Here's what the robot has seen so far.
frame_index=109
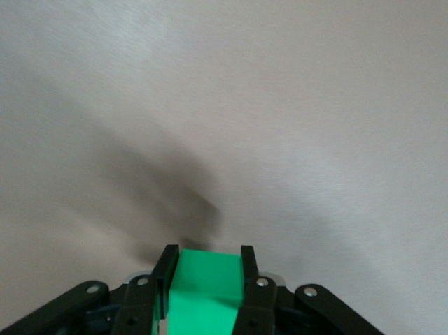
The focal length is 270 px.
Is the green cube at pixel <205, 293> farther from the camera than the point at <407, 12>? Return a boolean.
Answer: false
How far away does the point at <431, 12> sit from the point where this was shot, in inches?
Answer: 6.3 inches
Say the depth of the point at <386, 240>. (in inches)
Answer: 7.4 inches
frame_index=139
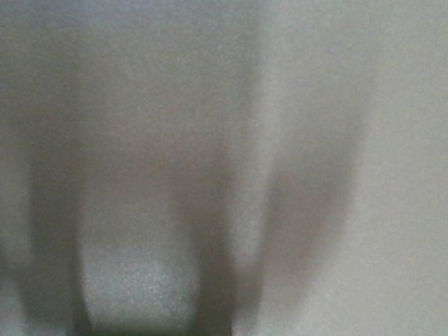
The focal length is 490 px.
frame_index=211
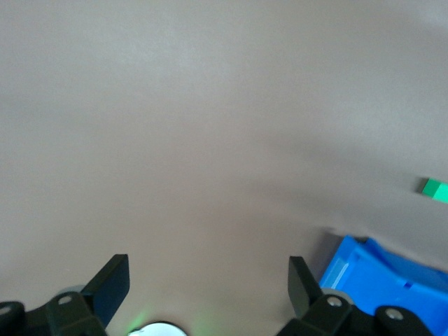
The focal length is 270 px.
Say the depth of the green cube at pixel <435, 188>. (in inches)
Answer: 21.4 inches
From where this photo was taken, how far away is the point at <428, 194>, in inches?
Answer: 21.9 inches
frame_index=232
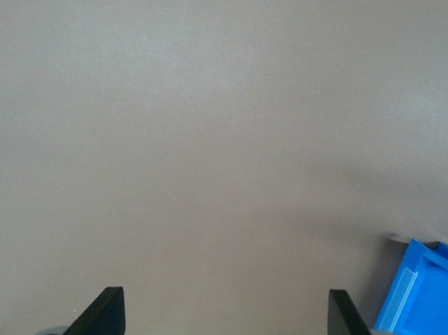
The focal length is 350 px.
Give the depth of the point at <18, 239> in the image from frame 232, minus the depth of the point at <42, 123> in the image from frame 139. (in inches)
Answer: 22.9 inches
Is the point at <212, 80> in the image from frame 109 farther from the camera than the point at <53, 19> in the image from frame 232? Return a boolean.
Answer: false
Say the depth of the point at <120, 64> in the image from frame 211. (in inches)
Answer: 21.3 inches
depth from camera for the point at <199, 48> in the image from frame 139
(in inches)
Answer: 5.3 inches
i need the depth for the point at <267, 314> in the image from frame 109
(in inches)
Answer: 3.5 inches
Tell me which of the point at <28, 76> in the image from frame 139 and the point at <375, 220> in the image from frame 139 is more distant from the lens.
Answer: the point at <375, 220> in the image from frame 139
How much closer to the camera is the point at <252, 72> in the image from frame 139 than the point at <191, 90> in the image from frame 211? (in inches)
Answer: 16.0 inches
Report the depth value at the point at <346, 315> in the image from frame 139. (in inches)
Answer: 6.3 inches
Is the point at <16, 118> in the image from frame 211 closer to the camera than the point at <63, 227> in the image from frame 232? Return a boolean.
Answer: true
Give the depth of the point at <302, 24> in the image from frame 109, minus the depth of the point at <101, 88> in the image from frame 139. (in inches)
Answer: 0.9 inches
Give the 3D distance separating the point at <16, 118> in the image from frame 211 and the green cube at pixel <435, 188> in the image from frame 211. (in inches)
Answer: 35.2 inches
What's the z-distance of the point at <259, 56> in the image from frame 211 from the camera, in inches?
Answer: 20.5 inches
